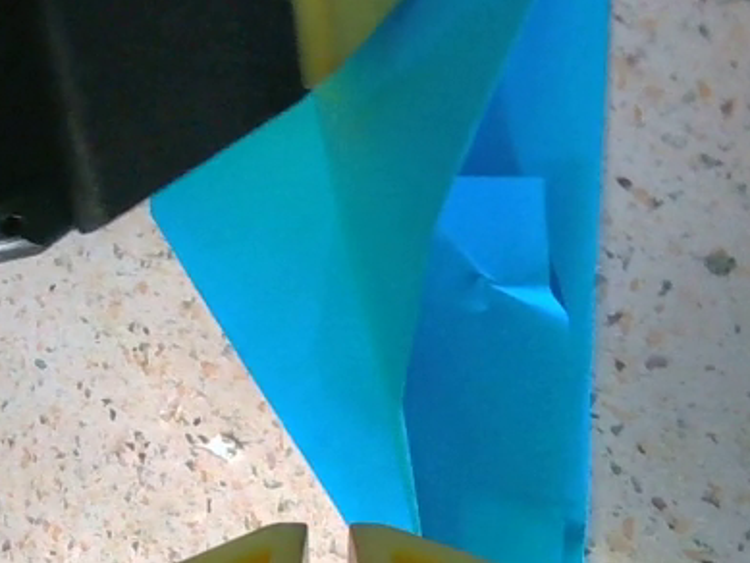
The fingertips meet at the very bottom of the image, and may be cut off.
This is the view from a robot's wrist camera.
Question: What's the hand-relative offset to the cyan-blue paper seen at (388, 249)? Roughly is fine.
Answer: 0 in to the right; 1 in up; 2 in forward.

